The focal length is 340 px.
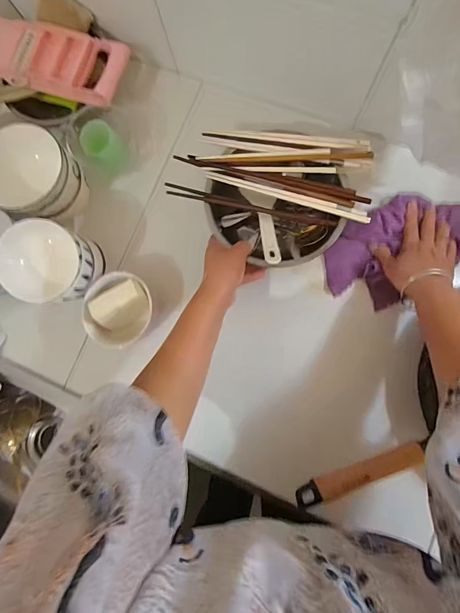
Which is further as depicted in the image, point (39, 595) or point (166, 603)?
point (166, 603)

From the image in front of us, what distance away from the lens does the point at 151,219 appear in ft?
1.894

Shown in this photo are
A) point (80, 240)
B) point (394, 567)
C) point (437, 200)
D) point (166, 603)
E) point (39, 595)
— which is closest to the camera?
point (39, 595)

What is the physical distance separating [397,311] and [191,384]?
13.16 inches

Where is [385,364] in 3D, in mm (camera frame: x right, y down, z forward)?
(241, 86, 546)

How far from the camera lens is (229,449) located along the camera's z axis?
1.835 feet

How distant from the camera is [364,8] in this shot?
48.5cm

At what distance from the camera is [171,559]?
0.962ft

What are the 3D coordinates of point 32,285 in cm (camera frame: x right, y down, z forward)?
(-28.7, -3.4, 48.6)

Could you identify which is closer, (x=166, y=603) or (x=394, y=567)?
(x=166, y=603)

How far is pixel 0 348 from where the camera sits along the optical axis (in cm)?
58.5

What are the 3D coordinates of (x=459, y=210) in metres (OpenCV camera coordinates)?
(0.357, -0.154, 0.527)

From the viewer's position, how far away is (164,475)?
1.082ft

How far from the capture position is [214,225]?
1.598 feet

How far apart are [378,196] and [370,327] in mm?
213

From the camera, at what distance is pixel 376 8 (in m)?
0.481

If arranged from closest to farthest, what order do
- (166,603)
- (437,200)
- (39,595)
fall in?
(39,595), (166,603), (437,200)

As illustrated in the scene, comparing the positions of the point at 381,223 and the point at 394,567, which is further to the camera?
the point at 381,223

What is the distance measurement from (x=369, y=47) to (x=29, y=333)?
29.16 inches

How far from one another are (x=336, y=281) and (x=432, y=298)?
0.148 m

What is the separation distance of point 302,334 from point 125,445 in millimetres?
342

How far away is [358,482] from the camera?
457 mm

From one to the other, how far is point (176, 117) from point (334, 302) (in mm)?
421
